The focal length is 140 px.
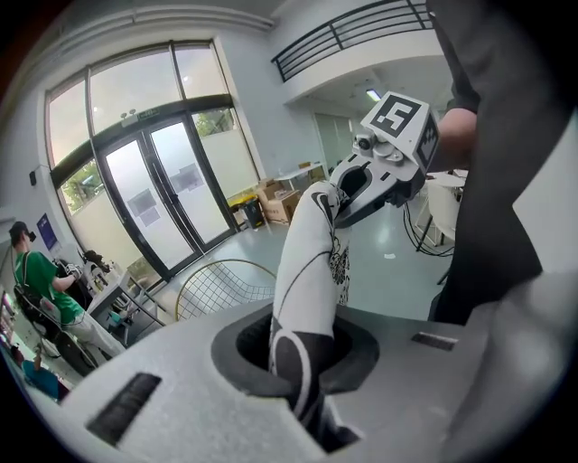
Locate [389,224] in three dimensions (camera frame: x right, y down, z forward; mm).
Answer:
(1282, -91, 1538)

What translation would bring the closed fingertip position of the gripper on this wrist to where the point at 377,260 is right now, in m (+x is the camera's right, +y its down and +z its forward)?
(0.840, 0.230, 1.068)

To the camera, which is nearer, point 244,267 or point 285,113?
point 244,267

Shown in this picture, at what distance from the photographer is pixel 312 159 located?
11.122 feet

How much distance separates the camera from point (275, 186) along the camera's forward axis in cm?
242.8

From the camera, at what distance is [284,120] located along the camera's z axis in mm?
2557

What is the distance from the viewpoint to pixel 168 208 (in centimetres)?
174.3

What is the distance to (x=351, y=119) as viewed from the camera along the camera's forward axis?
4.70 m

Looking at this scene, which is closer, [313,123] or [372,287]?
[372,287]

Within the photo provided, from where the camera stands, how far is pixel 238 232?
2667 millimetres

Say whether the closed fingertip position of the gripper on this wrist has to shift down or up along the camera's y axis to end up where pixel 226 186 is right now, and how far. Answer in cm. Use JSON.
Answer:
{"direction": "up", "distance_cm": 90.8}

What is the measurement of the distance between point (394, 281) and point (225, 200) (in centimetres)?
272.0

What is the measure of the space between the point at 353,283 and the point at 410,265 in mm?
580

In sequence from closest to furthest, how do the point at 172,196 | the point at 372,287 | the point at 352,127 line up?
the point at 372,287 < the point at 172,196 < the point at 352,127

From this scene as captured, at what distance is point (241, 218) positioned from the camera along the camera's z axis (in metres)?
2.68

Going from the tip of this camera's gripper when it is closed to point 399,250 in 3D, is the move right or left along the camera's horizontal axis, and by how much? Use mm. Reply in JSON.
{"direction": "right", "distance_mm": 1108}

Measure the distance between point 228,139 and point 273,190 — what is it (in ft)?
4.42

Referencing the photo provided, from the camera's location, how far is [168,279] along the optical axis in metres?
1.85

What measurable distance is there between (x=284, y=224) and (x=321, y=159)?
2558mm

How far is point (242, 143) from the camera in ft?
7.83

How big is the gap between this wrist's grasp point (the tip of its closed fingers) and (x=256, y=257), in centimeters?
182.2

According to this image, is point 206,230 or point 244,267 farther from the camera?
point 206,230

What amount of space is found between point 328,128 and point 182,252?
5.11 metres

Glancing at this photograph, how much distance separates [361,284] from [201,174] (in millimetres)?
2763

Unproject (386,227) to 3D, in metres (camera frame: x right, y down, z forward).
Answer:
(1.220, -0.055, 1.518)

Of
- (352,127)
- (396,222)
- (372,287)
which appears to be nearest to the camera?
(372,287)

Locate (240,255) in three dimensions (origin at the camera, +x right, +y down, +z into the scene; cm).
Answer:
(-75.5, 36.0, 198.6)
